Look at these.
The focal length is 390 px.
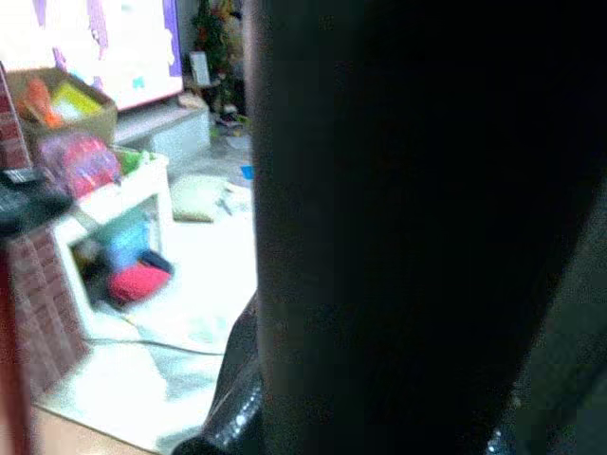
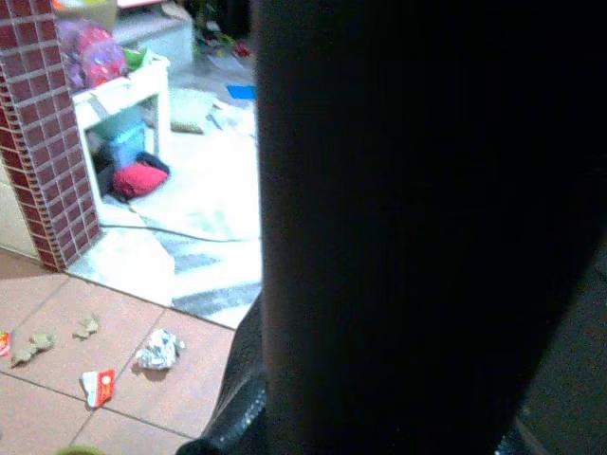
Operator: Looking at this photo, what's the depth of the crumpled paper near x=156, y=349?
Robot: 90.3 cm
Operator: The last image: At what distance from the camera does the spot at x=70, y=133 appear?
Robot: 96.2 cm
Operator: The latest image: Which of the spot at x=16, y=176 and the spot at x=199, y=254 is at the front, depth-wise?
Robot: the spot at x=16, y=176
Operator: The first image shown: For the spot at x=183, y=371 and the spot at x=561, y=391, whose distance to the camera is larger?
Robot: the spot at x=183, y=371
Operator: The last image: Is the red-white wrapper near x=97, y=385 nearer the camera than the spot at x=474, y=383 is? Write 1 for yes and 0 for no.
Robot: 0
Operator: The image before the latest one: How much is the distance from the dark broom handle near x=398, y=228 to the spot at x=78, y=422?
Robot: 112.7 cm
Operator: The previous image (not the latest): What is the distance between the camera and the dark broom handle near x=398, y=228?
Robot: 5.3 cm
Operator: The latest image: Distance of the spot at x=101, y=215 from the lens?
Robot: 127.5 cm
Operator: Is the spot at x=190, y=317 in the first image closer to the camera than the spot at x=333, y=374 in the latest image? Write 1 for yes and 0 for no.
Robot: 0
